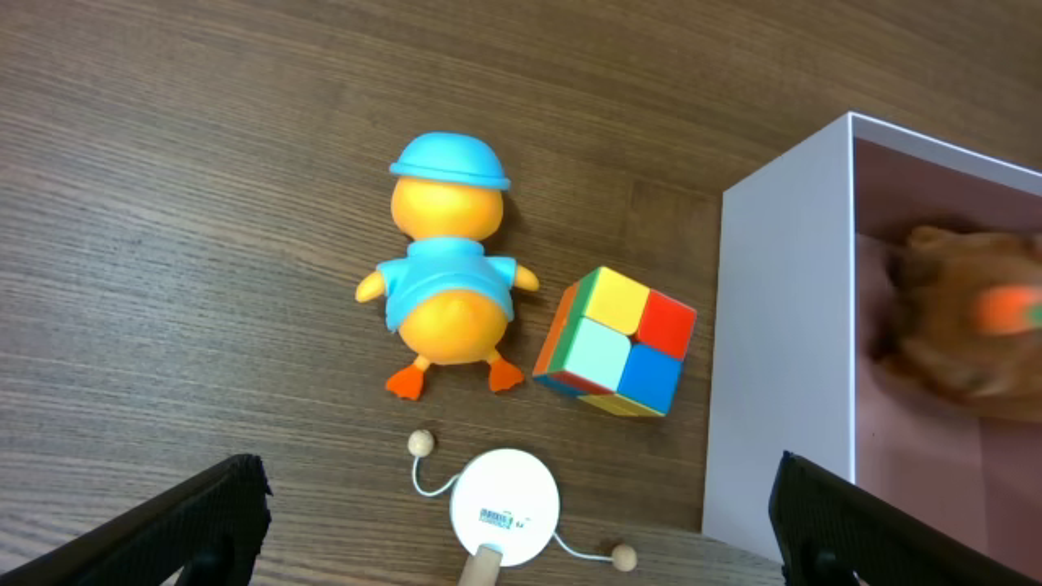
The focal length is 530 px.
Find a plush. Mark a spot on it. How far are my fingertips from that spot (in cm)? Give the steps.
Where the fingertips would meet: pixel (516, 481), depth ≈ 9.5 cm
Plush: pixel (964, 344), depth ≈ 26.0 cm
Forward = object depth - fingertip depth = 26.0 - 9.5 = 16.5 cm
Right of the fingertips ≈ 22.1 cm
Down from the fingertips ≈ -0.9 cm
Distance = √(forward² + right² + down²) = √(16.5² + 22.1² + (-0.9)²) = 27.6 cm
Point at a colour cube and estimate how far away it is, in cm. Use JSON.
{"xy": [612, 352], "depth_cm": 22.1}
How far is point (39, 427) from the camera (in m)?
0.21
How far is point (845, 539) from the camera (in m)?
0.07
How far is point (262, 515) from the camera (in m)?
0.09
